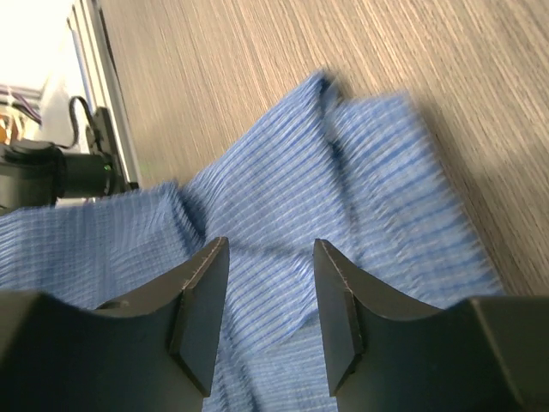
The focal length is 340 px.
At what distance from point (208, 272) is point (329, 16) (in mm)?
213

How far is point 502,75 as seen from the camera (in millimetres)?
171

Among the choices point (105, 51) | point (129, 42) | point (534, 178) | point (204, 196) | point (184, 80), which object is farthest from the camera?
point (105, 51)

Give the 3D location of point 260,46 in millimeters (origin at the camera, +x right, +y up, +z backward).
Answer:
(-13, 134, -281)

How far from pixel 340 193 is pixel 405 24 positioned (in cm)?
11.0

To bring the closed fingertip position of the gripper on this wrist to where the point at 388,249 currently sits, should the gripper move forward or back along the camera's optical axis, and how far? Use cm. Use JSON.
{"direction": "forward", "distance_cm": 5.0}

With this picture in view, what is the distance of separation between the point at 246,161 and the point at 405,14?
5.65 inches

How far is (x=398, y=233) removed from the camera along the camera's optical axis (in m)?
0.20

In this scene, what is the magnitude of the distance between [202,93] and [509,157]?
26.9 cm

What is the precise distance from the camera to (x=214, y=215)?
0.29 metres

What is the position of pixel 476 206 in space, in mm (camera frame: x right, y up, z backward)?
(110, 0, -182)

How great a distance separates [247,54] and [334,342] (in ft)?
0.86

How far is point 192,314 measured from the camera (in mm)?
85

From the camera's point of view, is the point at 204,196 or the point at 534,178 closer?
the point at 534,178

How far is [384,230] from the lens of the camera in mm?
200

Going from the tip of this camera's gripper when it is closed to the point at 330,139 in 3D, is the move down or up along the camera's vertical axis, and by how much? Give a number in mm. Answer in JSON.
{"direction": "up", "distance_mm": 60}

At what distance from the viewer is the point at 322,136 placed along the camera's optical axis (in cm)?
21.4

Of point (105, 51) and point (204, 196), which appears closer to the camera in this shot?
point (204, 196)

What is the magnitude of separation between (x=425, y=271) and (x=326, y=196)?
0.07m

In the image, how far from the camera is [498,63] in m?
0.17

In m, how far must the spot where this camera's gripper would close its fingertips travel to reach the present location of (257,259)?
0.11

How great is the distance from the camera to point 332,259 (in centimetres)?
11.2

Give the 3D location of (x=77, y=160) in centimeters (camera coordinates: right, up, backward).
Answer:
(-25.8, 5.9, -43.4)

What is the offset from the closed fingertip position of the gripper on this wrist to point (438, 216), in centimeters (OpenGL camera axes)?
(9.1, 1.2, -3.1)

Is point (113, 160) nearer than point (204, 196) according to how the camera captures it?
No

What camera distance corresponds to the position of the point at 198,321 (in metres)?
0.09

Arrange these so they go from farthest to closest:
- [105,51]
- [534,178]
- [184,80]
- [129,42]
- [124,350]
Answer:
[105,51] > [129,42] > [184,80] > [534,178] > [124,350]
